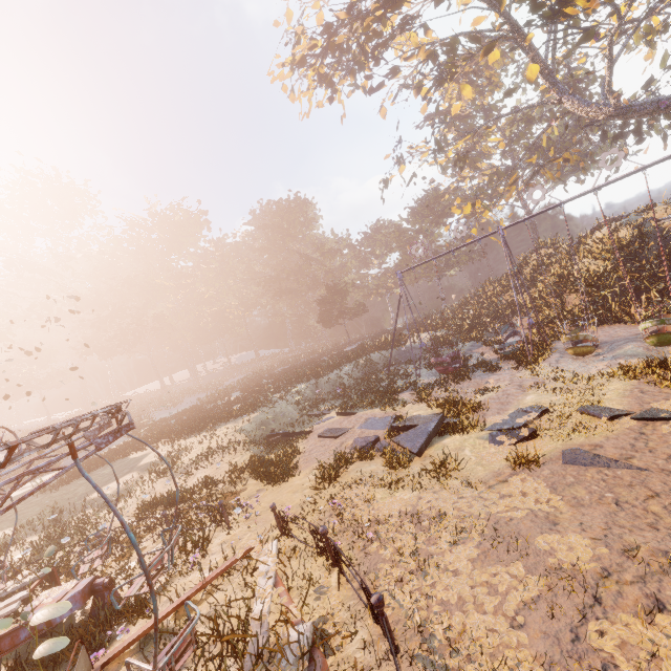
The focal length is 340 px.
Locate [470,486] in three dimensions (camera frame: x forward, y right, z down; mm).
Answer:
(7367, 2958, 3327)

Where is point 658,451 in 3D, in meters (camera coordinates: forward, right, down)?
(6.59, 6.35, 2.28)

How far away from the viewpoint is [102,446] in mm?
4176

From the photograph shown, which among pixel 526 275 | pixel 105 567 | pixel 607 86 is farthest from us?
pixel 526 275

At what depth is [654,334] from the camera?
11.2 metres

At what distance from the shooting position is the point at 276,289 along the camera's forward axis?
59.8m

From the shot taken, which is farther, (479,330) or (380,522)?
(479,330)

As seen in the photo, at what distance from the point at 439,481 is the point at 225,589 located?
16.0ft

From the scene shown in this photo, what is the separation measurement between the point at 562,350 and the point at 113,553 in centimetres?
1875

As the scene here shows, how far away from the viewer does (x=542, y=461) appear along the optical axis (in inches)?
297

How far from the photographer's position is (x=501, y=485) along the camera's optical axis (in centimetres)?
718

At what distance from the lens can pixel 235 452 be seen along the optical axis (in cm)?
1462

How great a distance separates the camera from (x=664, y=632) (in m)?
3.41

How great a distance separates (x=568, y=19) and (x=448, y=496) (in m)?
22.2

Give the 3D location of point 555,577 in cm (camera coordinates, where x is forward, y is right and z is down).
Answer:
(441, 289, 318)

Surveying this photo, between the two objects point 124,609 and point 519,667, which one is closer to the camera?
point 519,667

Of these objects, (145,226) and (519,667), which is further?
(145,226)

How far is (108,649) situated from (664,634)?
26.7ft

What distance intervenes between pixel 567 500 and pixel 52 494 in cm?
2227

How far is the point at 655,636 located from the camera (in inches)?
134

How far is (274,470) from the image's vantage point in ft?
37.2

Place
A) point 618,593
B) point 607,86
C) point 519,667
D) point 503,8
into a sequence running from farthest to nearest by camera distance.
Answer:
point 503,8 → point 607,86 → point 618,593 → point 519,667

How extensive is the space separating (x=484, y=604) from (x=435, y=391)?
11.2m
